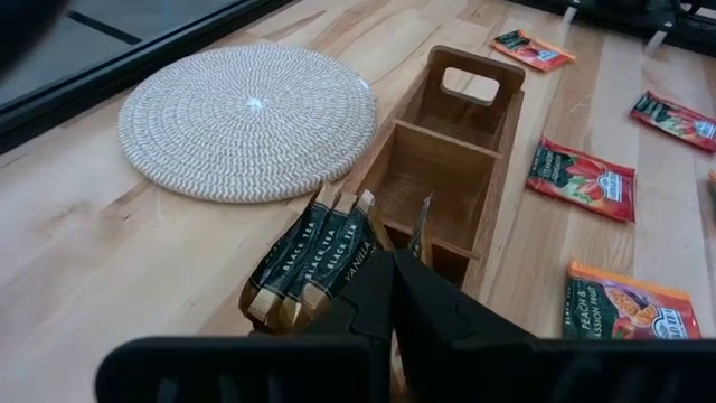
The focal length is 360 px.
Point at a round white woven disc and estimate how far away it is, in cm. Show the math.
Pixel: (247, 122)
Edge pixels: (119, 123), (375, 123)
Size in pixels = 375 - 119 = 256 px
True size ≈ 18.9 cm
Distance = focal length × true size / size in pixels = 360 × 18.9 / 256 = 26.6 cm
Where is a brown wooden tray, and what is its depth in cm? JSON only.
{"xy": [439, 151], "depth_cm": 22.6}
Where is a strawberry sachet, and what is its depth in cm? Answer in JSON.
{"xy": [575, 177], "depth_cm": 27.2}
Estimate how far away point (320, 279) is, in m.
0.126
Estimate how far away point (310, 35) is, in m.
0.388
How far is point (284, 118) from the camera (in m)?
0.283
